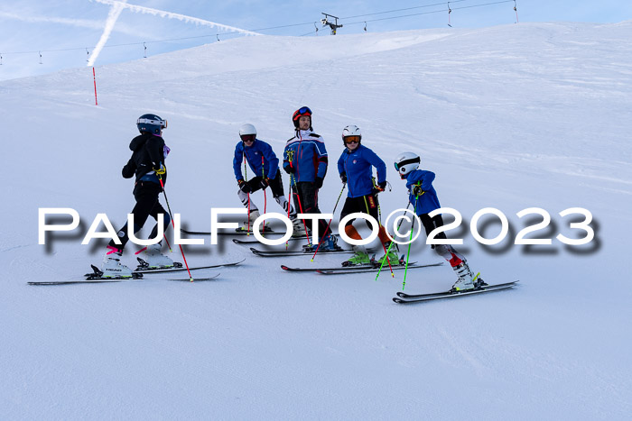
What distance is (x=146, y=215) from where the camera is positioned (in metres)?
5.11

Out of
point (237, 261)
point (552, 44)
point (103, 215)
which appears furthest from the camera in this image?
point (552, 44)

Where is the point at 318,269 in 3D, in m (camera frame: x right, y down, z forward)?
(0.03, 0.65, 5.59)

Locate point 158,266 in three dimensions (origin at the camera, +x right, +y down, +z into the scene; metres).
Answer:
(-1.69, 0.60, 5.42)

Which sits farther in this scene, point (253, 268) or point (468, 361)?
point (253, 268)

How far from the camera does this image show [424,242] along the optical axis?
7465mm

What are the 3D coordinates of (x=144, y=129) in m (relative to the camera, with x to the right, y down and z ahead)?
(-1.72, -0.81, 5.05)

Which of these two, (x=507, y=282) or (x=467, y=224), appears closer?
(x=507, y=282)

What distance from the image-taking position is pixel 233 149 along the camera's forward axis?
12.8m

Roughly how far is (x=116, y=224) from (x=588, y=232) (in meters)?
6.84

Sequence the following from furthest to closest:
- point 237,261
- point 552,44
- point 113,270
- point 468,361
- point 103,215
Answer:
point 552,44, point 103,215, point 237,261, point 113,270, point 468,361

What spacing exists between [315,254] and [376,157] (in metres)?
1.52

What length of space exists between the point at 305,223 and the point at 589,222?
4588mm

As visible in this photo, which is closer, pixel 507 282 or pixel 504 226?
pixel 507 282

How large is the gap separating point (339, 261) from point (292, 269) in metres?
0.95

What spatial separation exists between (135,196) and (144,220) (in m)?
0.27

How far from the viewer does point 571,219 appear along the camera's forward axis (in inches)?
321

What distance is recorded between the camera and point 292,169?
6.70 m

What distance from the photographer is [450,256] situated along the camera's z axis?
16.3 feet

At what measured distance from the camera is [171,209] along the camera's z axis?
27.1 feet

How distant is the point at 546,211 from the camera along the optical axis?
8.56 m

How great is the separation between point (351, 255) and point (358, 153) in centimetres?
149

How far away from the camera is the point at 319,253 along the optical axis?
21.7ft
